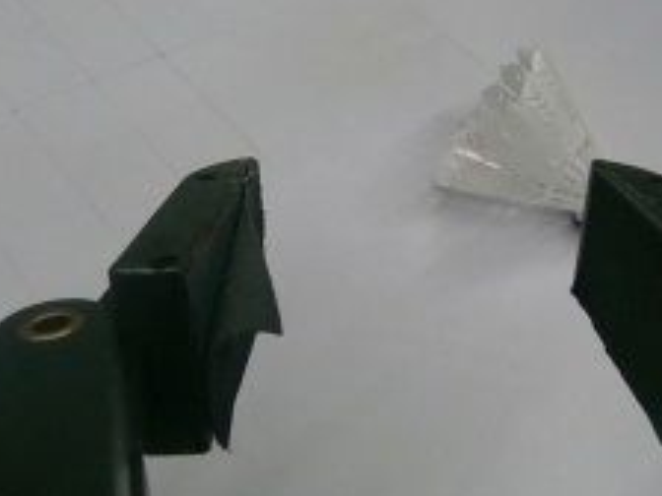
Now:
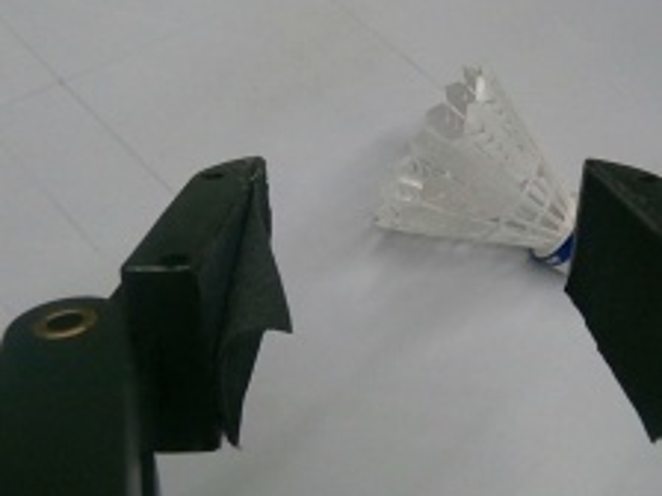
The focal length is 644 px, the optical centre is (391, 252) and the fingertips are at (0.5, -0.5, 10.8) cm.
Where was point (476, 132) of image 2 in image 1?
[531, 98]
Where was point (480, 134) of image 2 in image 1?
[535, 100]
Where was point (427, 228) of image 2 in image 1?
[482, 191]
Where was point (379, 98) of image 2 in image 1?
[438, 80]
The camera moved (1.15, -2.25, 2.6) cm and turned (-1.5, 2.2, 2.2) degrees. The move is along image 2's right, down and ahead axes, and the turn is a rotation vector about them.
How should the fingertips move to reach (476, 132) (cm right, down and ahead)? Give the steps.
In image 1: (531, 98)
Lens distortion: small
Corrected for the turn = (531, 98) rotated by (1.5, -2.2, -2.2) degrees = (500, 76)
Shift in y = 76 − 132 = -56 px
Pixels from centre = 76 − 252 = -176 px
Depth = (focal length × move down − pixels from centre × move ahead) ÷ shift = (644 × (-2.25) − (-176) × 2.6) ÷ (-56) = (-1449 − (-457.6)) ÷ (-56) = -991.4 ÷ (-56) = 17.7 cm
Right of the camera = (x − centre x) × depth ÷ focal length = (476 − 391) × 17.7 ÷ 644 = 2.3 cm
Down from the camera = (y − centre y) × depth ÷ focal length = (132 − 252) × 17.7 ÷ 644 = -3.3 cm
Offset = (right, down, depth) − fingertips = (2.3, -3.3, 17.7) − (0.5, -0.5, 10.8) = (1.8, -2.8, 6.9) cm
Between the fingers? no
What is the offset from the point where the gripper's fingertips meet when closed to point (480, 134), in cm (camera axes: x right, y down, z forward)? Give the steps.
In image 1: (535, 100)
Lens distortion: small
Corrected for the turn = (535, 100) rotated by (1.5, -2.2, -2.2) degrees = (504, 78)
Shift in y = 78 − 134 = -56 px
Pixels from centre = 78 − 252 = -174 px
Depth = (focal length × move down − pixels from centre × move ahead) ÷ shift = (644 × (-2.25) − (-174) × 2.6) ÷ (-56) = (-1449 − (-452.4)) ÷ (-56) = -996.6 ÷ (-56) = 17.8 cm
Right of the camera = (x − centre x) × depth ÷ focal length = (480 − 391) × 17.8 ÷ 644 = 2.5 cm
Down from the camera = (y − centre y) × depth ÷ focal length = (134 − 252) × 17.8 ÷ 644 = -3.3 cm
Offset = (right, down, depth) − fingertips = (2.5, -3.3, 17.8) − (0.5, -0.5, 10.8) = (2.0, -2.8, 7.0) cm
Between the fingers? no
